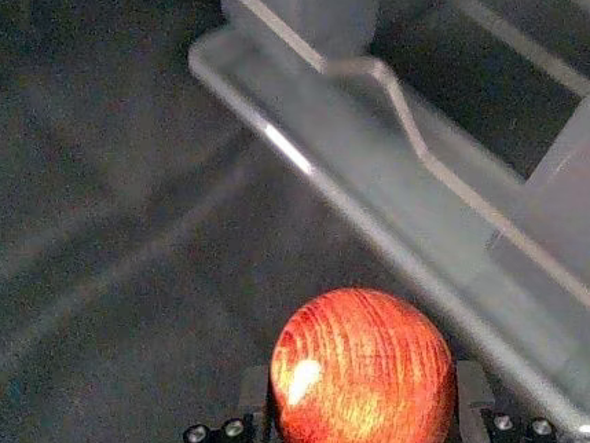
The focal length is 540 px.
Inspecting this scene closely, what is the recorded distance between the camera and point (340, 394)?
5.61 inches

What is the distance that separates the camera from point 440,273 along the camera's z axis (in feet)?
0.70

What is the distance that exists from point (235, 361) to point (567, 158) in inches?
5.45

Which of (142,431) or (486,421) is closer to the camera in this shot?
(486,421)

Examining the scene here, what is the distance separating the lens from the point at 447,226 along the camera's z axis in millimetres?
223

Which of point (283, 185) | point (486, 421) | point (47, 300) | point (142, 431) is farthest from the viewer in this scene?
point (283, 185)

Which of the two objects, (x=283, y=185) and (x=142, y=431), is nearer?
(x=142, y=431)

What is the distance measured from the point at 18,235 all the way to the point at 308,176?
12.4 centimetres

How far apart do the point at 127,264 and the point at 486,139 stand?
0.17 metres

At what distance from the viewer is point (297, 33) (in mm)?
197

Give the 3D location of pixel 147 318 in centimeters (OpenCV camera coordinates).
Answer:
(-5.7, 3.8, 21.7)

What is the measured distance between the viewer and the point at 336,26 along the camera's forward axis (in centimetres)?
20.3

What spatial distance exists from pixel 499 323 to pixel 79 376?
158 millimetres

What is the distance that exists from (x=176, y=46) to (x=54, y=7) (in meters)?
0.07

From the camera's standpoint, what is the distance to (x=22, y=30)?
28.1cm

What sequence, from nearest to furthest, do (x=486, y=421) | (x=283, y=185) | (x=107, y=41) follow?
(x=486, y=421) < (x=283, y=185) < (x=107, y=41)

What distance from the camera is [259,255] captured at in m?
0.23

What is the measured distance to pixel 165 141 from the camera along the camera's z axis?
0.25 metres

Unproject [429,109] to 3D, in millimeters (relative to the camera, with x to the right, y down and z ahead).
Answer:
(62, -52, 245)

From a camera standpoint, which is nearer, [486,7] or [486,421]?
[486,421]

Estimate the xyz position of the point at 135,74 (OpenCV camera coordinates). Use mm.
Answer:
(-79, -73, 270)

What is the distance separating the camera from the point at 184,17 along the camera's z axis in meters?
0.29

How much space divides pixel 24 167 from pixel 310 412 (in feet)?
0.58
